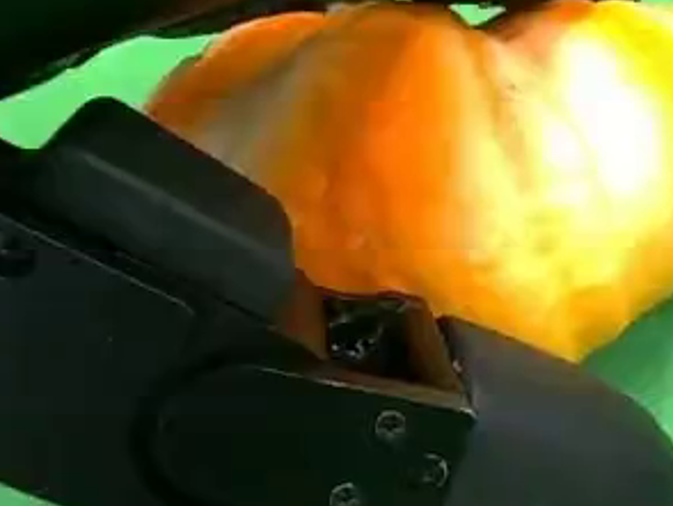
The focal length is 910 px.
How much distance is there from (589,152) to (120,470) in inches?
2.89

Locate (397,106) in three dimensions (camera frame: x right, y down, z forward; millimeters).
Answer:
(8, -20, 120)

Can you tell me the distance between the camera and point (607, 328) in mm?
126

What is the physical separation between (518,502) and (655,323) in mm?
61

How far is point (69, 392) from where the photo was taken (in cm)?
8.2

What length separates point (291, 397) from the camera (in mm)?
83

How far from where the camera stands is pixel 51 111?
0.232 metres

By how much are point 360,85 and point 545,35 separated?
0.029 metres

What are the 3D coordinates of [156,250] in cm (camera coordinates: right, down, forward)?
(-1.6, 0.0, 8.3)

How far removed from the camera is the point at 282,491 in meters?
0.086

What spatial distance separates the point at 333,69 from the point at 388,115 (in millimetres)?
11

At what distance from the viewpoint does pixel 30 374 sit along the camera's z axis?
0.081m

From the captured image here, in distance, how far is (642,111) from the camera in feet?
0.406

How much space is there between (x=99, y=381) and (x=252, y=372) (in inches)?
0.51

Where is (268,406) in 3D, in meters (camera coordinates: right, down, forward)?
(-0.006, 0.014, 0.083)

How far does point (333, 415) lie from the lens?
84 millimetres

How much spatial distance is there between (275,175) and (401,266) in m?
0.021

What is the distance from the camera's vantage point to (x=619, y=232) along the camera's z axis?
12.2cm
